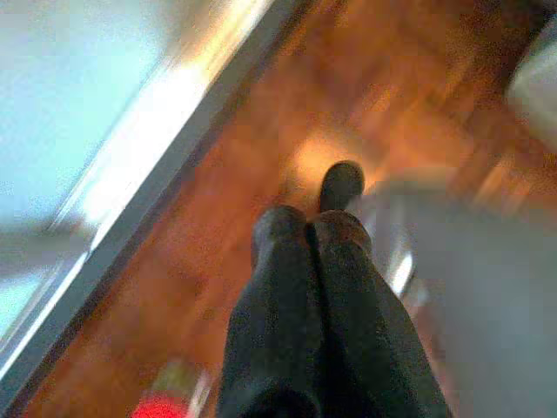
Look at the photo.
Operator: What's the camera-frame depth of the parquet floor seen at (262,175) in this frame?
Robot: 62.3cm.
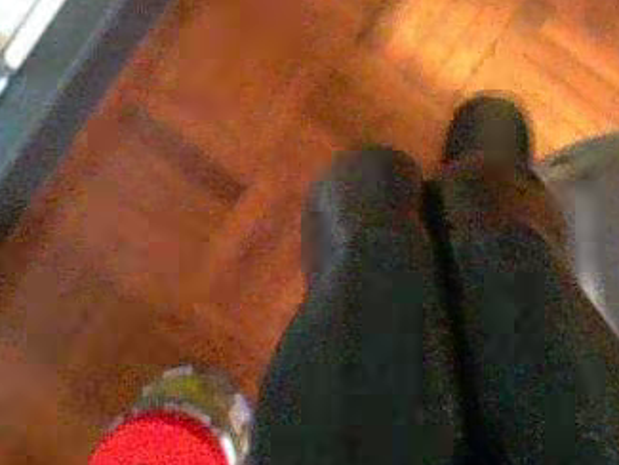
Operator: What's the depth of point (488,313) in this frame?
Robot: 6.4cm.
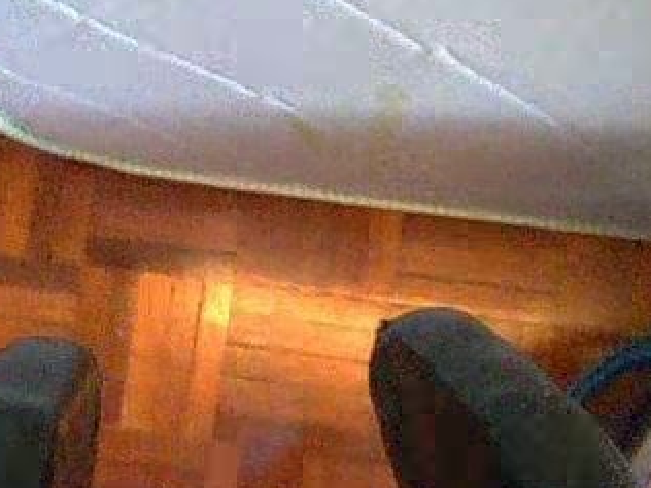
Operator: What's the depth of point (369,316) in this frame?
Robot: 67.0cm.
